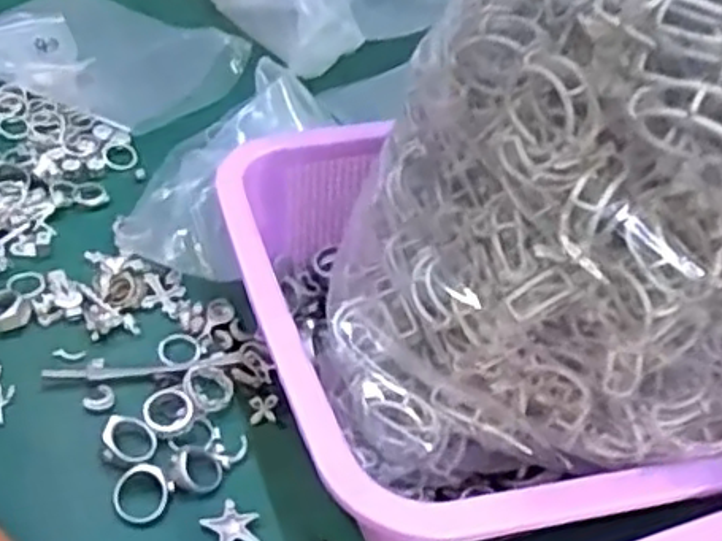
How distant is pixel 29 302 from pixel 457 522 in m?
0.246

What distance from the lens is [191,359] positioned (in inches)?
16.71

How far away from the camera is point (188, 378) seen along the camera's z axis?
41.3 cm

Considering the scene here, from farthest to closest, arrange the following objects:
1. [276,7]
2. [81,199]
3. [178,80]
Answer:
[276,7] → [178,80] → [81,199]

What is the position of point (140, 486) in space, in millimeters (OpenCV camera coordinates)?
(-95, 93, 367)

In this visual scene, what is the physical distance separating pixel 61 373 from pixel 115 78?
25.1 centimetres

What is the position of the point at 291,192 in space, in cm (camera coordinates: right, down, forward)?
(-3.7, -3.9, 44.5)

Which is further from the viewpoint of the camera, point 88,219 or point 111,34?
point 111,34

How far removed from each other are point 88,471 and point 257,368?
3.83 inches

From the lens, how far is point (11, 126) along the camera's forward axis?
539mm

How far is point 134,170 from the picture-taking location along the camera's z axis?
528 millimetres

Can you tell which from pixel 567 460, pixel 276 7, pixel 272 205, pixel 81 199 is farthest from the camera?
pixel 276 7

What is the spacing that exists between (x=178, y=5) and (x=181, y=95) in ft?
0.571

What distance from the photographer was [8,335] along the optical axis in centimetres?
41.5

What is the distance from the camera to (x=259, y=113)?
1.515 feet

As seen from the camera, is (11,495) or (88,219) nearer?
(11,495)

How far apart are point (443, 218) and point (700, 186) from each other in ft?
0.312

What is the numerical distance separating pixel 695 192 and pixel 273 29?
1.585ft

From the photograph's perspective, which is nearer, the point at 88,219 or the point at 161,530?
the point at 161,530

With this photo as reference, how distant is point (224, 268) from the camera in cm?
46.0

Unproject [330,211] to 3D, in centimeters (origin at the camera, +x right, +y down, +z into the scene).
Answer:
(-1.8, -3.0, 46.0)

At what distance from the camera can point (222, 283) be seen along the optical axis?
18.05 inches

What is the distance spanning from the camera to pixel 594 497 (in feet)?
1.028
